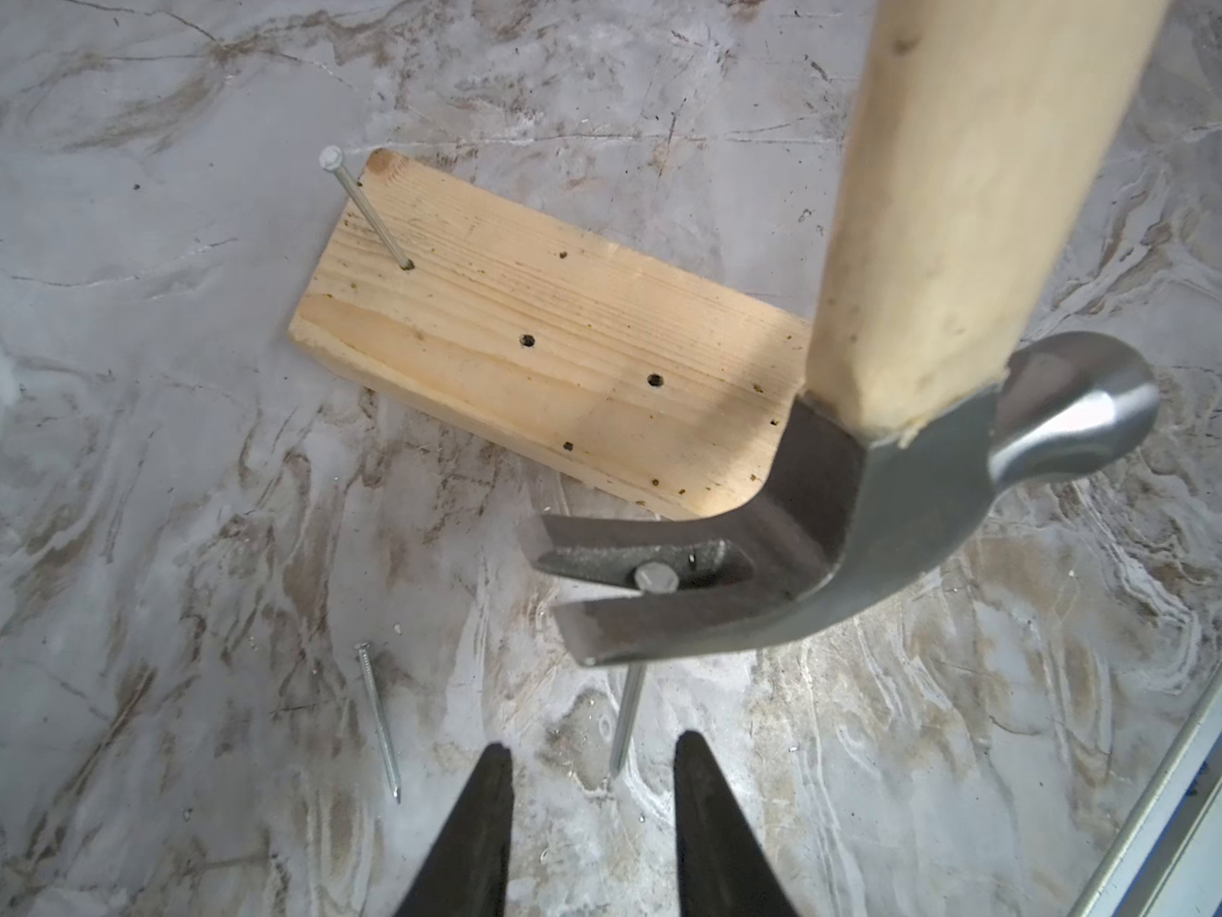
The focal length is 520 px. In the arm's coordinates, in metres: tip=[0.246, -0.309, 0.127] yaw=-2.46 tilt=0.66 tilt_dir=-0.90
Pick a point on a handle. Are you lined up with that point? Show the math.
Handle: at (999, 84)
Where the gripper would land if lowered vertically: (572, 669)
Error right in the picture ≈ 0.046 m
Error up in the picture ≈ 0.082 m
Picture right, in the arm's axes = (cos(yaw), sin(yaw)) = (cos(-2.46), sin(-2.46)) = (-0.777, -0.630)
Picture up, in the arm's axes = (-sin(yaw), cos(yaw)) = (0.630, -0.777)
Move = error right · picture right + error up · picture up = 0.046 · (-0.777, -0.630) + 0.082 · (0.630, -0.777) = (0.016, -0.093) m
Target = tip + move = (0.246, -0.309) + (0.016, -0.093) = (0.262, -0.402) m
Distance to move = √(0.016² + (-0.093)²) = 0.094 m
Lined up (within 0.02 m)? 0.094 ≥ 0.02, so no
